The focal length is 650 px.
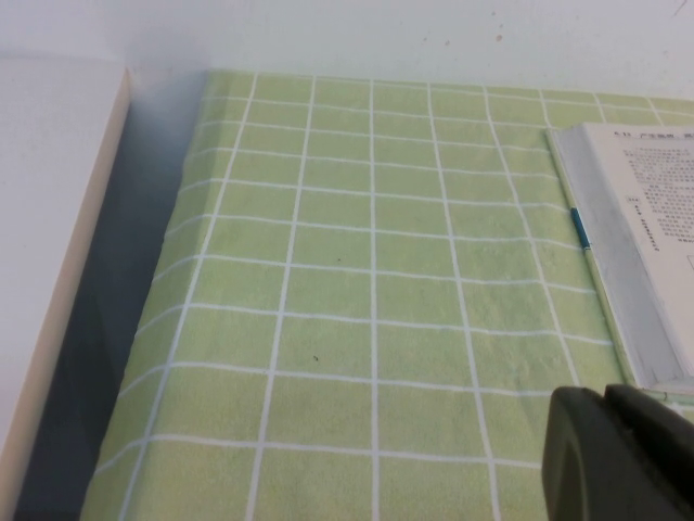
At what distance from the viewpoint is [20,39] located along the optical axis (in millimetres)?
560

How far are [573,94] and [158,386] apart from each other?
479 millimetres

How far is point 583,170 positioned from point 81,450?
1.661 ft

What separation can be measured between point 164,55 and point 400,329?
367mm

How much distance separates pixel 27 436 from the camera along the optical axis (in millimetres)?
315

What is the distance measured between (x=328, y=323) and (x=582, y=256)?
0.176 meters

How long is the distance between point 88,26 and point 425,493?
47.9 centimetres

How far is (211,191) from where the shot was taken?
0.439m

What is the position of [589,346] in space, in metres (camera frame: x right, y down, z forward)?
(0.132, 0.041, 0.354)

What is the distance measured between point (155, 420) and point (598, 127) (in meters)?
0.416

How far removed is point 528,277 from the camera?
0.395 meters

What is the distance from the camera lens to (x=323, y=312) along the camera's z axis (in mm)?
358

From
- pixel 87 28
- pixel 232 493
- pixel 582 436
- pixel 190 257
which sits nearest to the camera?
pixel 582 436

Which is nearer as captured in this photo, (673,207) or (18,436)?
(18,436)

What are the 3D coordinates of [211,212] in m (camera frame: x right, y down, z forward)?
(-0.084, -0.037, 0.420)

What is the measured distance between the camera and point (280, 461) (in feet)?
0.929

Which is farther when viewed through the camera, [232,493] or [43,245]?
[43,245]

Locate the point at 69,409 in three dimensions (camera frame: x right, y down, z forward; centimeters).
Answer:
(-26.7, 13.7, 64.6)

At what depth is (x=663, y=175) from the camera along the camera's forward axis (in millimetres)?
478

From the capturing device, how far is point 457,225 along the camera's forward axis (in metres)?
0.432

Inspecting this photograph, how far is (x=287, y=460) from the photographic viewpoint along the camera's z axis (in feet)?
0.932

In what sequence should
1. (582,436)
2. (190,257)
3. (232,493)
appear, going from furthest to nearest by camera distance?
(190,257) → (232,493) → (582,436)

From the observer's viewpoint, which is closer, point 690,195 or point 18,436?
point 18,436
